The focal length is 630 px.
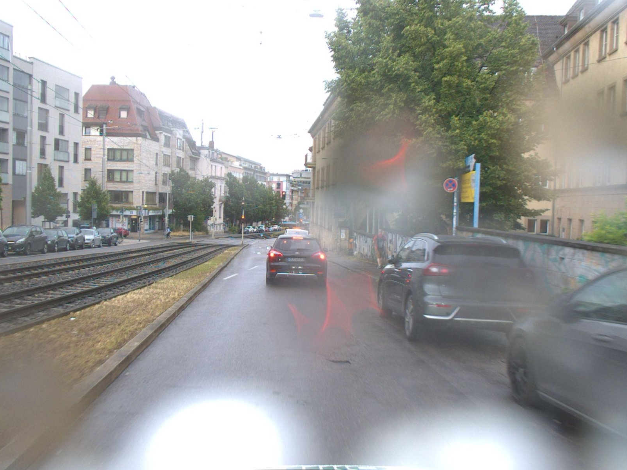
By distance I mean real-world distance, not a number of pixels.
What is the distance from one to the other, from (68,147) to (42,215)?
19744 millimetres

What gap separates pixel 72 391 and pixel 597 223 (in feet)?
36.6

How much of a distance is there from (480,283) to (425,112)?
15944 mm

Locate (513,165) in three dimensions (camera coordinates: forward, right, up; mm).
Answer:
(24892, 7824, 2587)

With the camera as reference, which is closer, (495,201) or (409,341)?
(409,341)

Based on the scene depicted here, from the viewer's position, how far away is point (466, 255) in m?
8.83

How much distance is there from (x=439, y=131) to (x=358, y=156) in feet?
10.5

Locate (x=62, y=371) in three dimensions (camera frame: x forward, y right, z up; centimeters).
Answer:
(616, -246, -128)

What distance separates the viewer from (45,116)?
2717 inches

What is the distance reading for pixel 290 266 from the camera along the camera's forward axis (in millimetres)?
17618

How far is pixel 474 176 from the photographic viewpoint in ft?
71.0

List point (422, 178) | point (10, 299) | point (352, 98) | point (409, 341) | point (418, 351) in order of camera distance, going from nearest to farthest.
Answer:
1. point (418, 351)
2. point (409, 341)
3. point (10, 299)
4. point (422, 178)
5. point (352, 98)

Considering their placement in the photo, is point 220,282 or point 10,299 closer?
point 10,299

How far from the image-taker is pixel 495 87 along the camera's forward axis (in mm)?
26050

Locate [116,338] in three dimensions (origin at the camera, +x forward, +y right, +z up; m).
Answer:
(8.07, -2.51, -1.26)

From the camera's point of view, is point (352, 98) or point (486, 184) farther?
point (352, 98)

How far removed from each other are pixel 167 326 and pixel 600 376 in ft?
21.9

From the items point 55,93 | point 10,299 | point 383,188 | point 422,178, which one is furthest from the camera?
point 55,93

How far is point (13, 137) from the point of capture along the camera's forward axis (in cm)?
6266

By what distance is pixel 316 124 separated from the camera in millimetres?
69516

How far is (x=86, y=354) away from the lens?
7018mm

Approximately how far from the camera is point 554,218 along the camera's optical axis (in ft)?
163

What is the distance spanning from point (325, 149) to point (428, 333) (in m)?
54.8
